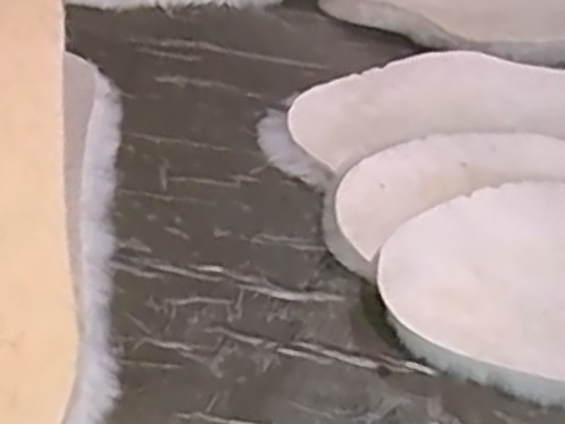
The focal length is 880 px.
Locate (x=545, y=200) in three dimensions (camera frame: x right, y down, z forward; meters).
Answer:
(0.111, -0.004, 0.395)

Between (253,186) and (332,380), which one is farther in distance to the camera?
(253,186)

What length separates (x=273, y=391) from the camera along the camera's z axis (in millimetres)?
339

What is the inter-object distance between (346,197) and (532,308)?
89 mm

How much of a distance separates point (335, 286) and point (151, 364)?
89 millimetres

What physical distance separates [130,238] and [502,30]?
246 mm

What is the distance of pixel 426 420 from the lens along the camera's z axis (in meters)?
0.346

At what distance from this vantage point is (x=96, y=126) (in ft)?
1.263

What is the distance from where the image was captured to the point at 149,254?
37.0cm

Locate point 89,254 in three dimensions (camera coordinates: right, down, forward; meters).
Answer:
(-0.077, 0.017, 0.344)

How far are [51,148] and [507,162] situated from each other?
0.677ft

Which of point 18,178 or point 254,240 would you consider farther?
point 254,240

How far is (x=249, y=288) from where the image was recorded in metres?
0.371

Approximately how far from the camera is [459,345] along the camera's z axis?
35.0 cm

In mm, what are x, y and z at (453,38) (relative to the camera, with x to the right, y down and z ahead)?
(89, -92, 490)

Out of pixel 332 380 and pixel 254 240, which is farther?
pixel 254 240

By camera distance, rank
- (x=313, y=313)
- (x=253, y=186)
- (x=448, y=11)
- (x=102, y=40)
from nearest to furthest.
(x=313, y=313), (x=253, y=186), (x=102, y=40), (x=448, y=11)

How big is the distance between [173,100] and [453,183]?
0.140m

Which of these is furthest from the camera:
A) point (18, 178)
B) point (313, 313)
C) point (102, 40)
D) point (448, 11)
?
point (448, 11)

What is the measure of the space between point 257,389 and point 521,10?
292mm

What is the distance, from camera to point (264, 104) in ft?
1.461

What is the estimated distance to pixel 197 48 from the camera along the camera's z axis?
0.465 metres

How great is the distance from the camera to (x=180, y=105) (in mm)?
435
